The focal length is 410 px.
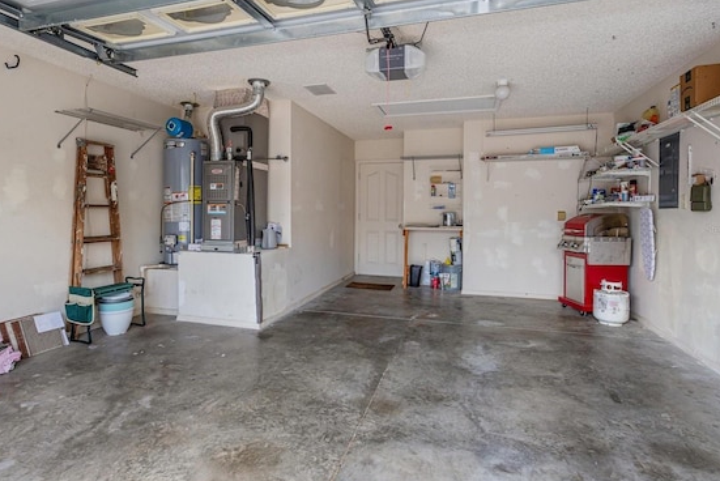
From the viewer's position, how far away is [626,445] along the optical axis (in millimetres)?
2364

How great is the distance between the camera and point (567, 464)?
7.14ft

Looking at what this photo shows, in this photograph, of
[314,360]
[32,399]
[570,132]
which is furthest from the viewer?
[570,132]

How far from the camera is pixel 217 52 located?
11.5 ft

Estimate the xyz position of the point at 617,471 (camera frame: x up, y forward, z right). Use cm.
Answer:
(-114, 214, 127)

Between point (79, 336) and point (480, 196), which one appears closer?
point (79, 336)

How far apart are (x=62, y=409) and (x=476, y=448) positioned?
258cm

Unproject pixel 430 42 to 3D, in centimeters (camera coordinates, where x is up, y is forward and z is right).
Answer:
(165, 340, 58)

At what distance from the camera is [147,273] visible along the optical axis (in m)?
4.91

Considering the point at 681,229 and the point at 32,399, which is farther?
the point at 681,229

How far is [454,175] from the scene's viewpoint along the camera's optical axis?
7036mm

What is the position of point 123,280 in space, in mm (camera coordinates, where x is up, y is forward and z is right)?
(-456, 4560, -2722)

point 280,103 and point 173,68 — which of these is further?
point 280,103

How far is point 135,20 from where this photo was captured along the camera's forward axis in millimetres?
2604

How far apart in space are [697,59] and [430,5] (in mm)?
2992

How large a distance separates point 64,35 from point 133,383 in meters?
2.62

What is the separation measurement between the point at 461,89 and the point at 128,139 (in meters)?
3.95

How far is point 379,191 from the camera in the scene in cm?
803

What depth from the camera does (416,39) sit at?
3345 mm

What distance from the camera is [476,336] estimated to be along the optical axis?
169 inches

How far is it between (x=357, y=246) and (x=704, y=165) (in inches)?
217

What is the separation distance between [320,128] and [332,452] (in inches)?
191

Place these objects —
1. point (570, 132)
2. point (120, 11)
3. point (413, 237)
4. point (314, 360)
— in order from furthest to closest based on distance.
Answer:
point (413, 237), point (570, 132), point (314, 360), point (120, 11)
